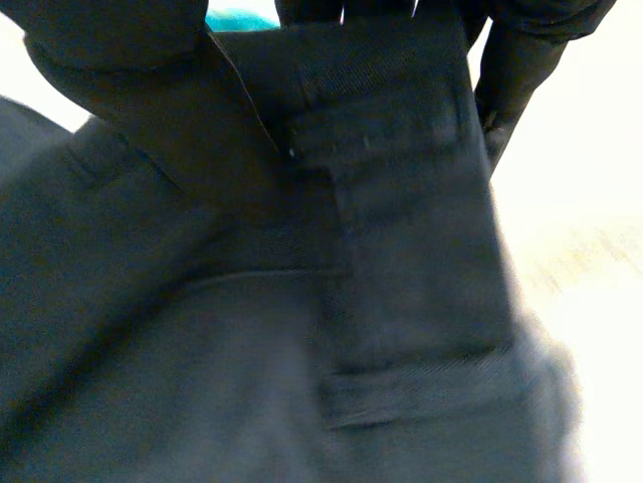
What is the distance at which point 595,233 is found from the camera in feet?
1.835

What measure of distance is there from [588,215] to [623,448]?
0.992 feet

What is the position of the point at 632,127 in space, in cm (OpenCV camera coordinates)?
(47.1, -16.6, 58.7)

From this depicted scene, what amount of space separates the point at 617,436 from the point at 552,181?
356 millimetres

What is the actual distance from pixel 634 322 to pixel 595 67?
0.419m

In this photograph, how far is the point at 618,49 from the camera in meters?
0.642

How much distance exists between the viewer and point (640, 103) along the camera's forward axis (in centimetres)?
59.5

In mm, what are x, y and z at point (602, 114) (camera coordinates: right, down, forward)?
(446, -194, 615)

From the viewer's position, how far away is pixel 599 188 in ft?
1.897

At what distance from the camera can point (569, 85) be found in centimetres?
65.9

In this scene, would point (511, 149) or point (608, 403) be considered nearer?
point (608, 403)

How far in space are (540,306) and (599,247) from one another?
116 mm

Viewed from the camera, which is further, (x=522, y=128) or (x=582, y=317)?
(x=522, y=128)

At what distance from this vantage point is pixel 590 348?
51.2 centimetres

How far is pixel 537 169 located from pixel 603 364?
0.991ft

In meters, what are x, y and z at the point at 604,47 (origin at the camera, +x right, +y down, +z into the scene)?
(0.478, -0.318, 0.655)

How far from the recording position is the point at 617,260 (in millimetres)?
534

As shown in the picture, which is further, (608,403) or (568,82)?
(568,82)

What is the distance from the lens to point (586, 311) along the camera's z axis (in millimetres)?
529

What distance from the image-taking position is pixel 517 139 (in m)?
0.667

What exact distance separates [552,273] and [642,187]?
171 millimetres
